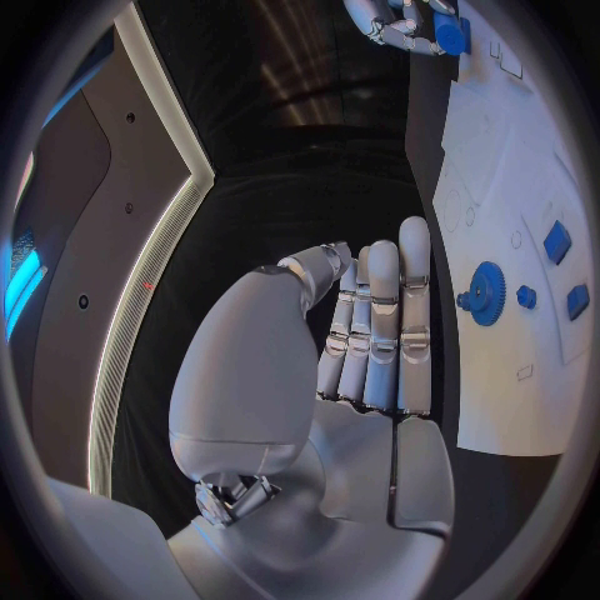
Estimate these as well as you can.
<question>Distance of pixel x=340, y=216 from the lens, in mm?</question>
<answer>816 millimeters.</answer>
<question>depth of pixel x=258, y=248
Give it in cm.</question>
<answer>87.5 centimeters.</answer>
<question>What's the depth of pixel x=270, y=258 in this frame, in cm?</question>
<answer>83.2 centimeters.</answer>
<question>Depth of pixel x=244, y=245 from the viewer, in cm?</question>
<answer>90.9 centimeters.</answer>
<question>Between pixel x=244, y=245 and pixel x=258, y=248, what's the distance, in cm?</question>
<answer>10.0 centimeters.</answer>
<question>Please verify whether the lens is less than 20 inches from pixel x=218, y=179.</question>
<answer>Nope.</answer>
